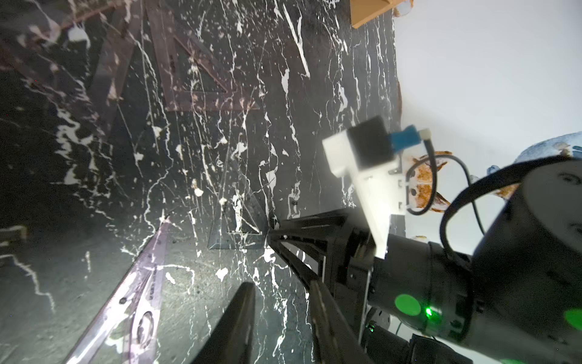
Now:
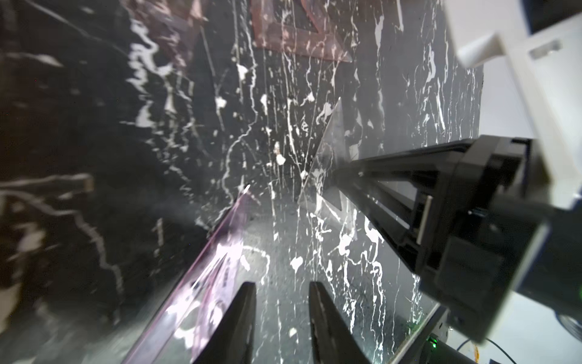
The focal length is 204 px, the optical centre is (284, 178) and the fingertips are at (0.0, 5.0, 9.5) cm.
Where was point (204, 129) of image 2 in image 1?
[125, 178]
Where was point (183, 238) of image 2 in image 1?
[110, 264]
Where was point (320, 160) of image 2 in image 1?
[237, 187]
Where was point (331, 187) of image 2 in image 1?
[251, 207]
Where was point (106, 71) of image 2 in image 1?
[37, 149]
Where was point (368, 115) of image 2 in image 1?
[281, 146]
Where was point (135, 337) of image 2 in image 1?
[69, 348]
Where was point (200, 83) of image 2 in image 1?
[119, 145]
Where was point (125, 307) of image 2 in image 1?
[58, 324]
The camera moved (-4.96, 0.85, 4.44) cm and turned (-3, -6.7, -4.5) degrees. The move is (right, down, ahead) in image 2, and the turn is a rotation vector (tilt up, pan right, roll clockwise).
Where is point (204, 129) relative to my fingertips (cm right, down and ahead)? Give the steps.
In image 1: (125, 178)
Lens distortion: small
With the camera's turn undone = (125, 178) rotated by (3, 6.7, 4.5) degrees = (161, 157)
Parallax in x = 161 - 204 = -43 px
Pixels from centre = 161 - 284 = -123 px
Depth = (focal length * move right - pixels from centre * move ahead) / parallax = (204 * (-4.96) - (-123) * 4.44) / (-43) = (-1011.84 - (-546.12)) / (-43) = -465.72 / (-43) = 10.8 cm
Right of the camera: about -4.2 cm
Down from the camera: about -2.4 cm
Offset = (right, down, depth) - fingertips = (-4.2, -2.4, 10.8) - (0.0, 5.0, 9.5) = (-4.2, -7.4, 1.3) cm
Is that point where the fingertips would close? no
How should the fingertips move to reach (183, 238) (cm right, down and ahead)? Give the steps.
In image 1: (110, 264)
Lens distortion: small
With the camera's turn undone = (110, 264) rotated by (3, 6.7, 4.5) degrees = (145, 233)
Parallax in x = 145 - 183 = -38 px
Pixels from centre = 145 - 284 = -139 px
Depth = (focal length * move right - pixels from centre * move ahead) / parallax = (204 * (-4.96) - (-139) * 4.44) / (-38) = (-1011.84 - (-617.16)) / (-38) = -394.68 / (-38) = 10.4 cm
Right of the camera = (x - centre x) * depth / focal length = (183 - 284) * 10.4 / 204 = -5.1 cm
Down from the camera = (y - centre y) * depth / focal length = (238 - 178) * 10.4 / 204 = 3.1 cm
Offset = (right, down, depth) - fingertips = (-5.1, 3.1, 10.4) - (0.0, 5.0, 9.5) = (-5.1, -1.9, 0.9) cm
Is that point where the fingertips would close? no
